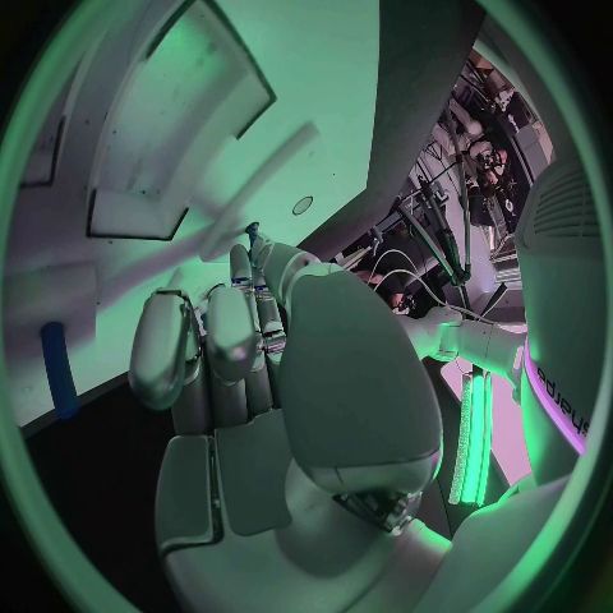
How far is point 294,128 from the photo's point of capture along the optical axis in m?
0.076

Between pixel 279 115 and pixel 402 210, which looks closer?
pixel 279 115

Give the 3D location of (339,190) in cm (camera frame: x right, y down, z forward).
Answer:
(4.3, -10.5, 17.8)

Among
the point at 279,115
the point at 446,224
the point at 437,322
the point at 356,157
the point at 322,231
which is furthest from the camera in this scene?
the point at 446,224

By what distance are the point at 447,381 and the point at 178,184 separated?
8.810ft

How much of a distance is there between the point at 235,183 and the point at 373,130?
12.4cm

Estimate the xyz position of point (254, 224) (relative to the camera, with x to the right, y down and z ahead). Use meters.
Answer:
(-0.037, -0.051, 0.125)

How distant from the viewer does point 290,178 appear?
10.7 centimetres

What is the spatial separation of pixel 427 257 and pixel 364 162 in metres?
1.475

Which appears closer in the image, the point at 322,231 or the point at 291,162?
the point at 291,162

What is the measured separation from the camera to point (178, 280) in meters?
0.125

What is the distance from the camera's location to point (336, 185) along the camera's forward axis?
0.163m

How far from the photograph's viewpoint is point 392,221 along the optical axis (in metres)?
1.172

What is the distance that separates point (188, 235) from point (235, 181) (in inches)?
1.70

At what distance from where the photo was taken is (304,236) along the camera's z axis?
23.1cm

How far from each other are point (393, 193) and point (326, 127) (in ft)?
1.134

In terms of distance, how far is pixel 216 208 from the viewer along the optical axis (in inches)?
3.75

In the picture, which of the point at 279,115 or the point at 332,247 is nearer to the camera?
the point at 279,115

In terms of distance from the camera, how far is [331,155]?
11.5cm

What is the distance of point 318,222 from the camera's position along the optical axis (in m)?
0.222

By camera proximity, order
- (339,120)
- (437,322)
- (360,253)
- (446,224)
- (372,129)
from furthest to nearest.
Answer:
(360,253) → (446,224) → (437,322) → (372,129) → (339,120)

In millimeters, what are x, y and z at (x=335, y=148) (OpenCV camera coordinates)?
(26, -97, 110)
